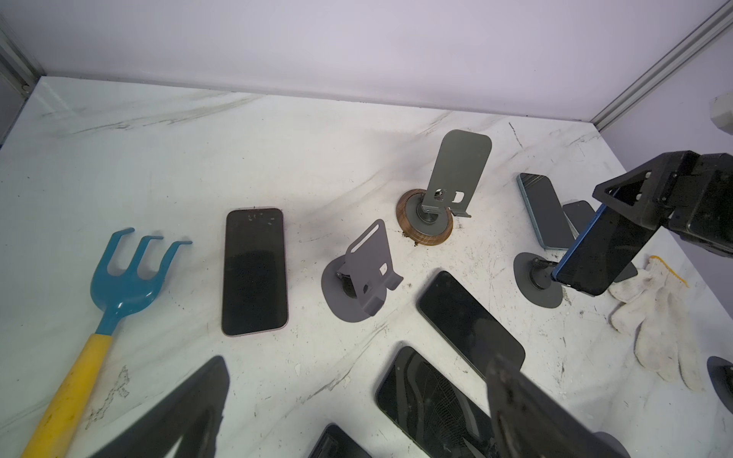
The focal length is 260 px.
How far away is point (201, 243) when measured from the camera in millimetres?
321

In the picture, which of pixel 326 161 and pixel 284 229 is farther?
pixel 326 161

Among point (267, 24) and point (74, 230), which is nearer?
point (74, 230)

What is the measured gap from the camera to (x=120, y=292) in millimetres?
261

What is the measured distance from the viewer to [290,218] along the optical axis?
1.188ft

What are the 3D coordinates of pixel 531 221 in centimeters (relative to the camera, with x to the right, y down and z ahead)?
(30.6, -0.6, 46.0)

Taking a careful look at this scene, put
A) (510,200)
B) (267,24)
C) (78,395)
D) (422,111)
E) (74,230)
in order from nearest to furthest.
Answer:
(78,395)
(74,230)
(267,24)
(510,200)
(422,111)

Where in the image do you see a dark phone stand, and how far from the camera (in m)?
(535, 279), 0.396 m

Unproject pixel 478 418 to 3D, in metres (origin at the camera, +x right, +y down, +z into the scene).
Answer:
(0.134, 0.207, 0.294)

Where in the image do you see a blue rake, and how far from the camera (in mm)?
(123, 277), 269 mm

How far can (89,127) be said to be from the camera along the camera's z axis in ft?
1.168

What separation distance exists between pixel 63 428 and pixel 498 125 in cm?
75.0

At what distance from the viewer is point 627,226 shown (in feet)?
0.999

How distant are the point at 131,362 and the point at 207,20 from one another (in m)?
0.433

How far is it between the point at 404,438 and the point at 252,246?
10.51 inches

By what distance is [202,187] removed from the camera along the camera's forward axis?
1.159 ft

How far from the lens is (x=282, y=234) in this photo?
1.108 ft

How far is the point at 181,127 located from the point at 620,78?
91.8 centimetres

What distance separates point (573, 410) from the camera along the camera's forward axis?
326 millimetres
